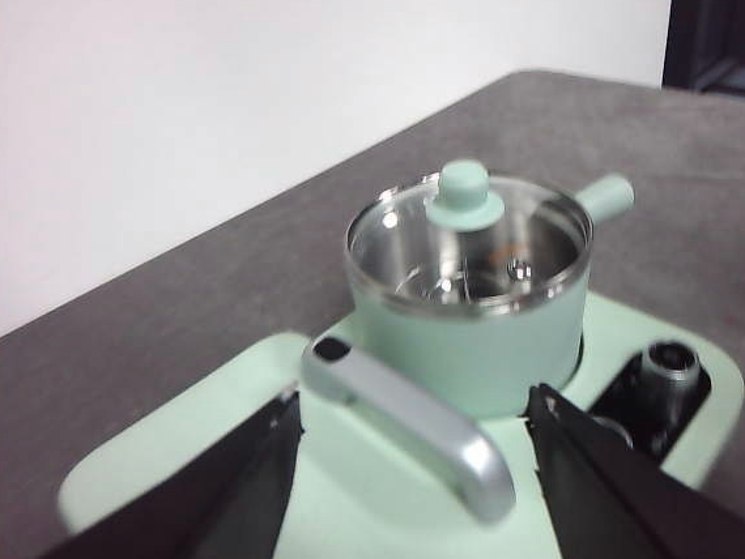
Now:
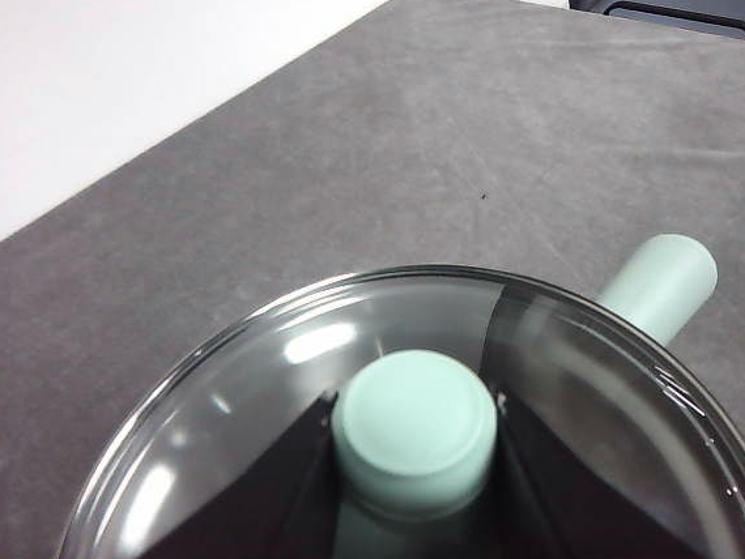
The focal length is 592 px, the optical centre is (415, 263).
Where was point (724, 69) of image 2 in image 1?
[742, 123]
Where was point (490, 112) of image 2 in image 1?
[560, 148]
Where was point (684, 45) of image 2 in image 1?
[716, 107]
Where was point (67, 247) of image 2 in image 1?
[290, 212]
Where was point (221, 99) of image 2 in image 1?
[380, 138]
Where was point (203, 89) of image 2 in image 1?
[370, 130]
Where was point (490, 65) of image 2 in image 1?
[566, 120]
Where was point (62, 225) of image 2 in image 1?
[286, 201]
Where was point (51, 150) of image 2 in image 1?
[285, 158]
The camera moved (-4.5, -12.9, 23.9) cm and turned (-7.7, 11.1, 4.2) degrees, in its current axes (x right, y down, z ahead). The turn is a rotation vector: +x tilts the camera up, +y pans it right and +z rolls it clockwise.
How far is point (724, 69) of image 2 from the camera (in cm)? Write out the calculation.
In image 1: (742, 123)
Lens distortion: small
With the camera's turn undone = (742, 123) rotated by (7.7, -11.1, -4.2) degrees = (602, 32)
Parallax in x = 602 - 724 = -122 px
Pixels from centre = 602 - 415 = 187 px
Depth = (focal length * move right - pixels from centre * move ahead) / parallax = (592 * (-4.5) - 187 * 23.9) / (-122) = (-2664 - 4469.3) / (-122) = -7133.3 / (-122) = 58.5 cm
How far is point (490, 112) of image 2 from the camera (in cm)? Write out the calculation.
In image 1: (560, 148)
Lens distortion: small
With the camera's turn undone = (560, 148) rotated by (7.7, -11.1, -4.2) degrees = (434, 61)
Parallax in x = 434 - 490 = -56 px
Pixels from centre = 434 - 415 = 19 px
Depth = (focal length * move right - pixels from centre * move ahead) / parallax = (592 * (-4.5) - 19 * 23.9) / (-56) = (-2664 - 454.1) / (-56) = -3118.1 / (-56) = 55.7 cm
